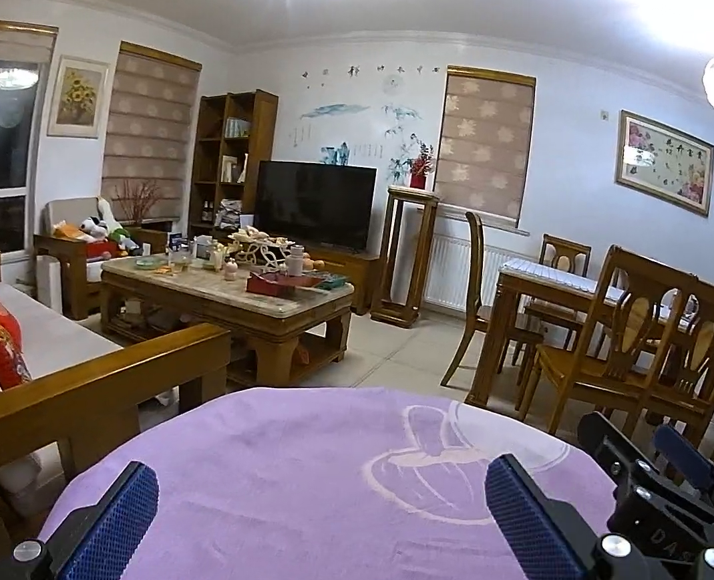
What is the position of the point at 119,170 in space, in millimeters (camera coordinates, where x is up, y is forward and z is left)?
(1228, 3364, 2214)

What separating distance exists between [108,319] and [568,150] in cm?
387.8

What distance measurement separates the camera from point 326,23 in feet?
11.799

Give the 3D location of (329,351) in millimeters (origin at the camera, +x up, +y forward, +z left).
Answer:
(-359, 2410, 161)

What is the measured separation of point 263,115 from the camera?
401.9 cm

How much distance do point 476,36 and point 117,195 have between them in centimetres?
372.5

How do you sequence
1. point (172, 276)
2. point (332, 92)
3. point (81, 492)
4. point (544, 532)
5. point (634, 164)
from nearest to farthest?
point (544, 532), point (81, 492), point (172, 276), point (634, 164), point (332, 92)

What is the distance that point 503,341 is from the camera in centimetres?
204.9

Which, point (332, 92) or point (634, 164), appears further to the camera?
point (332, 92)

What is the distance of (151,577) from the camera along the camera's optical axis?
0.199 m

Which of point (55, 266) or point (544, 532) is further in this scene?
point (55, 266)

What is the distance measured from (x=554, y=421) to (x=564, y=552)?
1.765 m

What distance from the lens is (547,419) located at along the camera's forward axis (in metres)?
2.132

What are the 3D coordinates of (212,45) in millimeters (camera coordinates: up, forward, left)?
(2926, 3997, 1571)

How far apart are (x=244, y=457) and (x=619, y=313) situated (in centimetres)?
157.2

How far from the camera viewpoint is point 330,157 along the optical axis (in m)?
4.050

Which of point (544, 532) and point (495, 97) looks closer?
point (544, 532)

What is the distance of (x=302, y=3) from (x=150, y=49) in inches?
61.57

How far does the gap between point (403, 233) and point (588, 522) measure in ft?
11.314

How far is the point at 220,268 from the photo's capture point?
229.8 cm

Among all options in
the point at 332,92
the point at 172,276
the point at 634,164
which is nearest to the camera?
the point at 172,276

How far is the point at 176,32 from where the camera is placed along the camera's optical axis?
3496mm

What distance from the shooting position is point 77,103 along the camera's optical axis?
2756 mm
